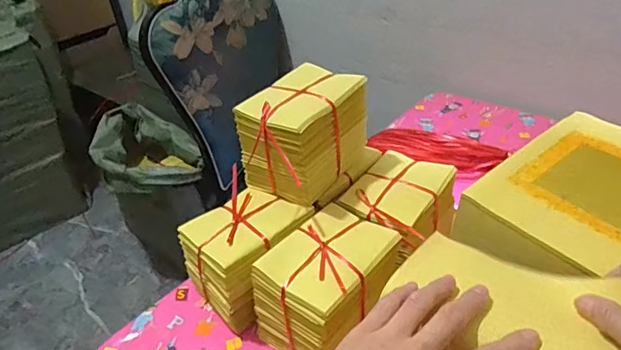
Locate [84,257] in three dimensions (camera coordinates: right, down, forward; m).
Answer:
(-0.892, 0.326, 1.818)

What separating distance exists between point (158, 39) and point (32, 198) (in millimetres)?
1231

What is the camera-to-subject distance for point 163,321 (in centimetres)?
66.2

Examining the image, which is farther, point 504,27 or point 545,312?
point 504,27

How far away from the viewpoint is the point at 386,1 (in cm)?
120.1

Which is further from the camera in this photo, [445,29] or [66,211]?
[66,211]

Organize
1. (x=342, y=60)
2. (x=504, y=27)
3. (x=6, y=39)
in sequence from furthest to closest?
1. (x=6, y=39)
2. (x=342, y=60)
3. (x=504, y=27)

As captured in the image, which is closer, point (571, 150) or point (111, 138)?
point (571, 150)

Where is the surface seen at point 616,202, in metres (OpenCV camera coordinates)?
(0.288, 0.026, 0.433)

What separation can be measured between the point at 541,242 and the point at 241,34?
1.076 metres

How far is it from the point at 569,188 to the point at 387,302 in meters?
0.248

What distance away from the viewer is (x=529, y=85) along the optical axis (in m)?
1.177

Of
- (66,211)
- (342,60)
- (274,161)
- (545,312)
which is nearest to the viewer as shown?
(545,312)

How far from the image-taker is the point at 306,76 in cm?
69.8

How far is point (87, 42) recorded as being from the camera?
2197 mm

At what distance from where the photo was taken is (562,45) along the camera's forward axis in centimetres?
111.1

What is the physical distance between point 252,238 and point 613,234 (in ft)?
1.327

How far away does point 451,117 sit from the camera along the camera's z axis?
3.499 feet

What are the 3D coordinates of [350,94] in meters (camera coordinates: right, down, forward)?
(0.056, -0.112, 0.643)

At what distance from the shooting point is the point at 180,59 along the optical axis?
3.832 feet

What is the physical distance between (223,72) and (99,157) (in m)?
0.496

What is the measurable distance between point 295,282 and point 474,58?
2.966ft

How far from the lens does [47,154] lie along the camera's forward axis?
1870 mm
